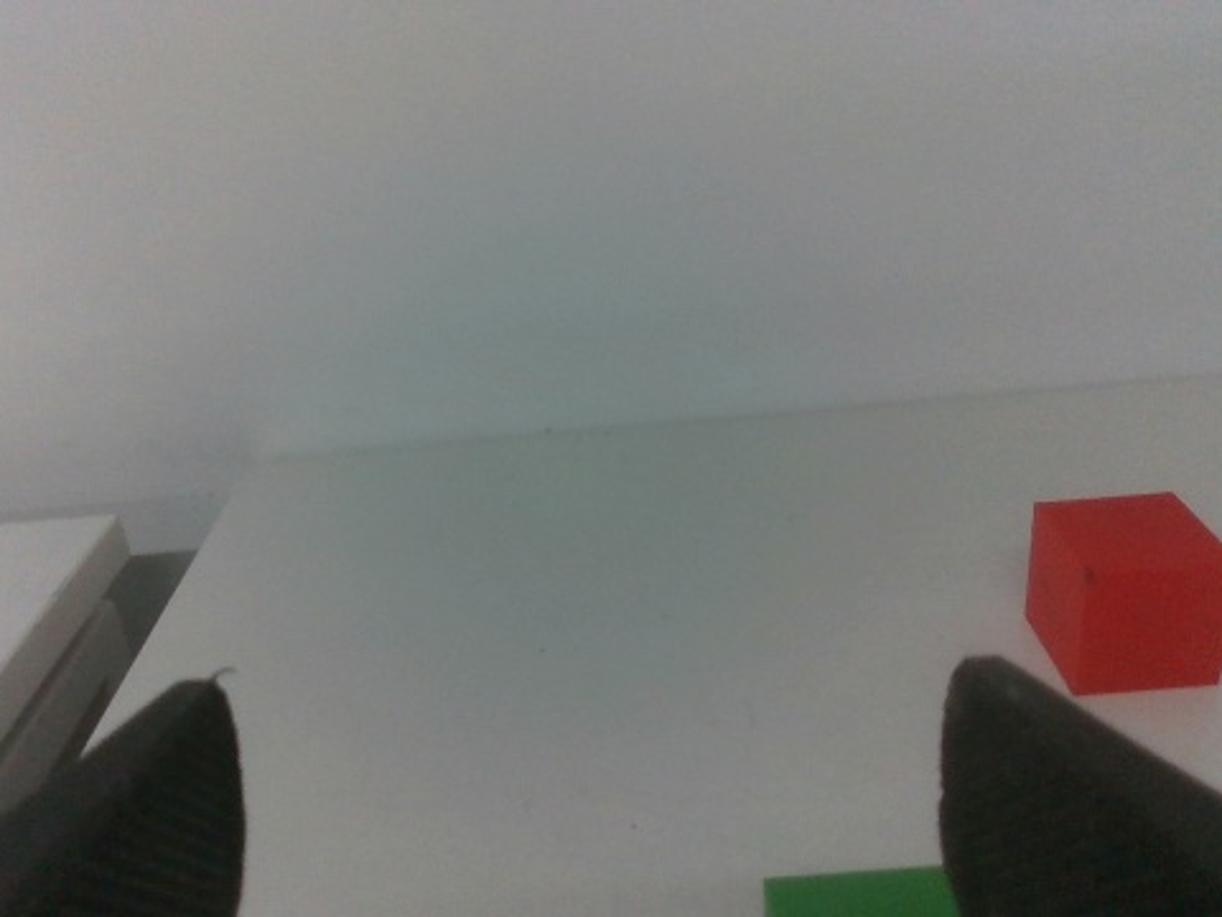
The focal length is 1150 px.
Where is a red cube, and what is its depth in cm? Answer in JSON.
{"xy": [1131, 569], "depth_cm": 39.0}
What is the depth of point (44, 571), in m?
0.575
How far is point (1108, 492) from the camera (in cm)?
54.7
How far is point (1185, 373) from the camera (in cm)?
64.5
